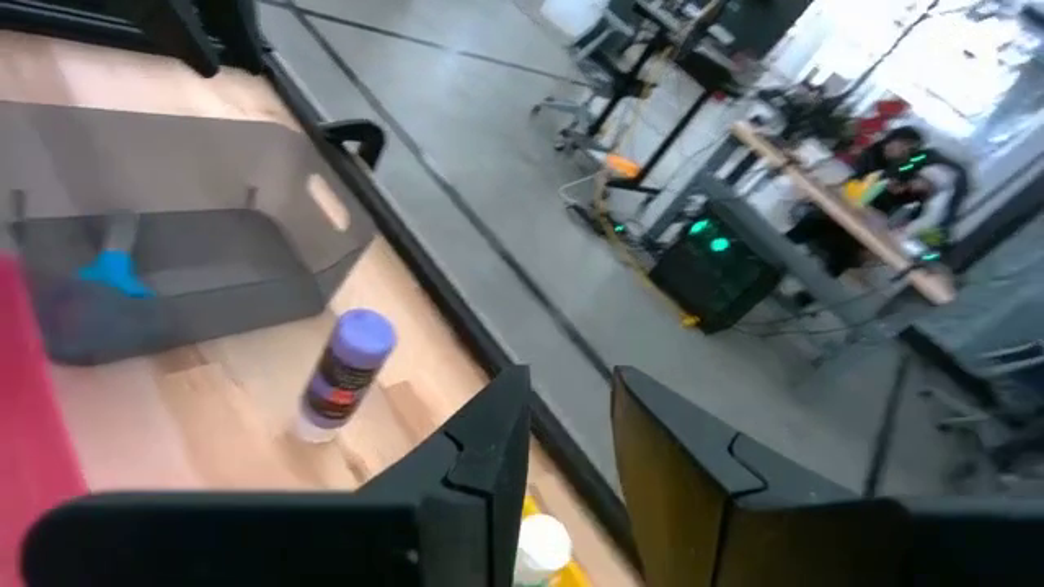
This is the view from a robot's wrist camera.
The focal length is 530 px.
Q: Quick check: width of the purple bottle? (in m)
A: 0.030
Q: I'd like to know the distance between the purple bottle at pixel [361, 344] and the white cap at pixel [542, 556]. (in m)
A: 0.139
